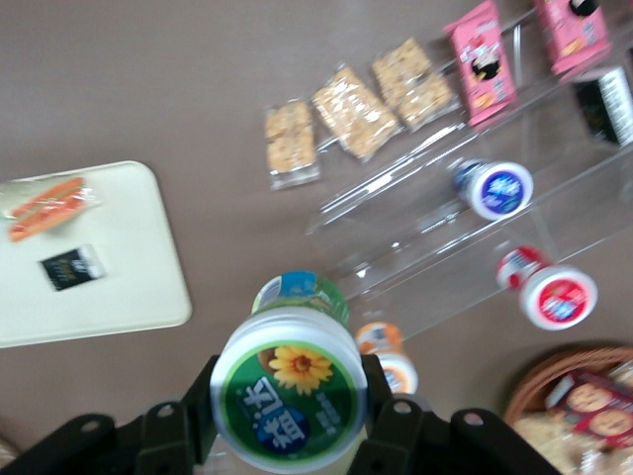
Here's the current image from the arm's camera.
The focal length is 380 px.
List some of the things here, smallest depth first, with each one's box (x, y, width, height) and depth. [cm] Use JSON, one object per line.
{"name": "red and white bottle", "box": [497, 247, 101, 84], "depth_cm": 32.5}
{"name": "black packet", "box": [573, 66, 60, 79], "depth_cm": 36.4}
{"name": "orange and white bottle", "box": [356, 322, 62, 72], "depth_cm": 39.7}
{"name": "pink snack package", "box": [534, 0, 77, 74], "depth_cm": 41.6}
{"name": "pink snack package", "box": [444, 0, 72, 126], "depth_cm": 42.3}
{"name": "wrapped beige cracker", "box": [372, 39, 87, 92], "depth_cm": 46.5}
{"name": "wrapped beige cracker", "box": [313, 67, 86, 94], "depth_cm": 47.9}
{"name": "wrapped beige cracker", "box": [265, 101, 55, 88], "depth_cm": 48.6}
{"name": "brown wicker basket", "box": [504, 346, 129, 80], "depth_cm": 55.0}
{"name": "black packet", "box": [41, 244, 64, 47], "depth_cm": 57.4}
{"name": "wrapped beige cracker", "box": [513, 413, 89, 62], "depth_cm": 58.1}
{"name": "white tray", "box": [0, 161, 191, 186], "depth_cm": 60.4}

